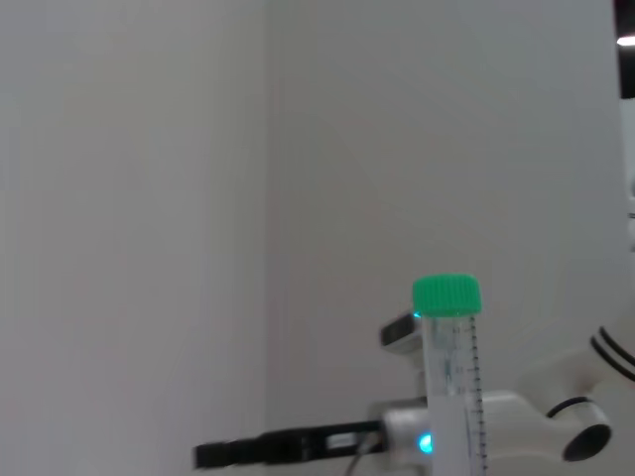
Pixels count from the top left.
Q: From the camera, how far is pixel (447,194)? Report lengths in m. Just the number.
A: 0.921
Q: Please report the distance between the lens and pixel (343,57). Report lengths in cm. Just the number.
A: 97.6
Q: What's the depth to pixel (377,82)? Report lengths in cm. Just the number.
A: 95.8
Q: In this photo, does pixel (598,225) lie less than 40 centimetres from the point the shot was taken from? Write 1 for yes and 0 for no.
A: 0
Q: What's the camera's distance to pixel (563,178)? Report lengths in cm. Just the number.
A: 88.4
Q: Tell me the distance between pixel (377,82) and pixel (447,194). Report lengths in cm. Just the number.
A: 21.1
